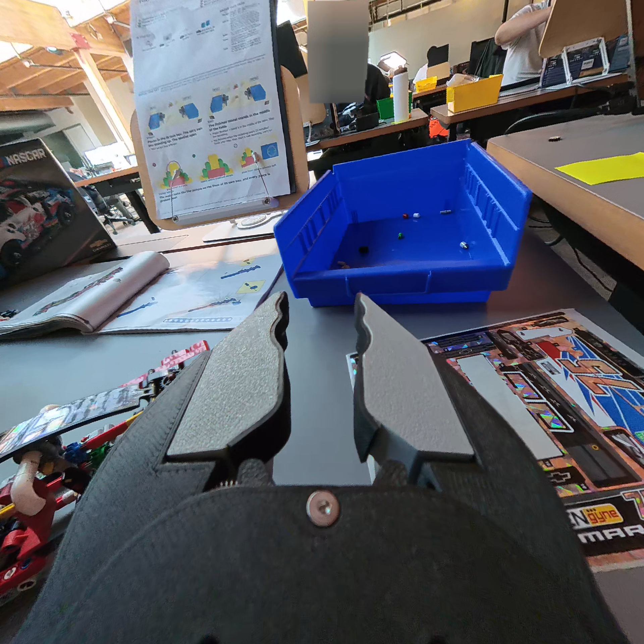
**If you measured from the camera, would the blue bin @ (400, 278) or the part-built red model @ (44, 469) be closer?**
The part-built red model.

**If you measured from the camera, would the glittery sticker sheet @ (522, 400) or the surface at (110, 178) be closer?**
The glittery sticker sheet @ (522, 400).

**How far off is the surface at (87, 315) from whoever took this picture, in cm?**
Roughly 37.9 centimeters.

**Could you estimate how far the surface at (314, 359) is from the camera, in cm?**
Roughly 25.5 centimeters.

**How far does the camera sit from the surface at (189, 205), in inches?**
Roughly 20.7 inches.

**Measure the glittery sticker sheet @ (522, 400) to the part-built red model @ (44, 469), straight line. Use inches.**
Roughly 11.9 inches.

